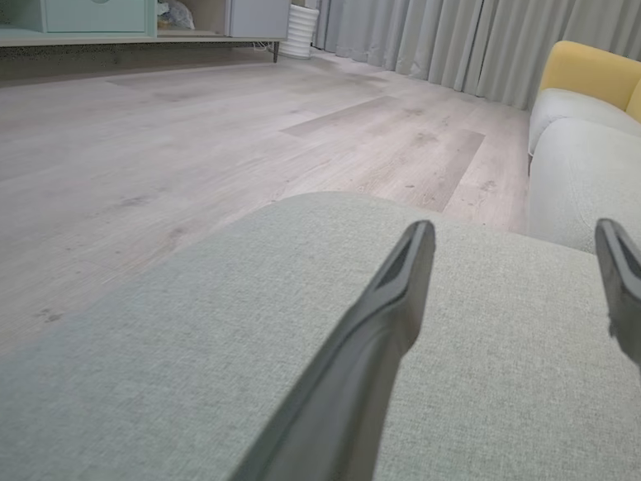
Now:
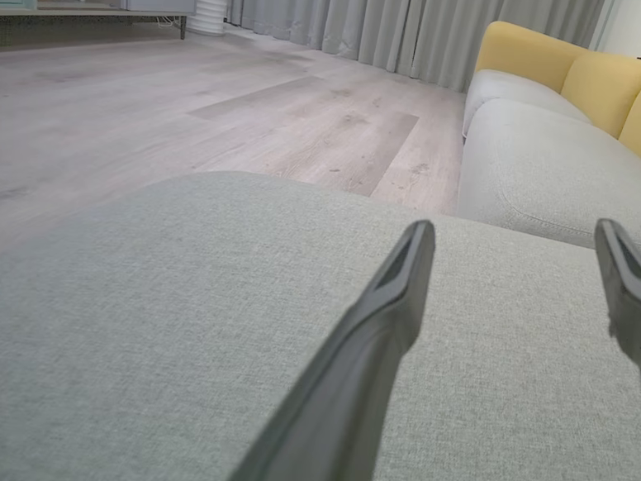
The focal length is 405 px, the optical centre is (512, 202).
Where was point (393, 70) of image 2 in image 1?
[460, 89]
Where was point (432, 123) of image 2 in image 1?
[497, 141]
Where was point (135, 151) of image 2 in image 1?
[237, 165]
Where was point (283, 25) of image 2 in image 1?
[362, 48]
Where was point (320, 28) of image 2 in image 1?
[394, 51]
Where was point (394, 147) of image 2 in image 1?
[463, 164]
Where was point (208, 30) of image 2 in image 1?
[297, 54]
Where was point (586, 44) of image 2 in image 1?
out of view
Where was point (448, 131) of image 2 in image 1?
[513, 149]
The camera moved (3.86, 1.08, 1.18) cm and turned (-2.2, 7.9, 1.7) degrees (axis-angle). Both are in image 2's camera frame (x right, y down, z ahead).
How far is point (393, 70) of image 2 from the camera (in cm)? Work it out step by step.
Match in image 1: (460, 89)
Lens distortion: small
With the camera's turn undone = (460, 89) rotated by (2.2, -7.9, -1.7) degrees = (397, 71)
Disparity in x = 397 − 393 = 4 px, too small to triangulate
Depth ≈ 350.0 cm
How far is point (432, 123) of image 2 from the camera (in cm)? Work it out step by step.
Match in image 1: (497, 141)
Lens distortion: small
With the camera's turn undone = (497, 141) rotated by (2.2, -7.9, -1.7) degrees = (438, 125)
Disparity in x = 438 − 432 = 6 px, too small to triangulate
Depth ≈ 231.0 cm
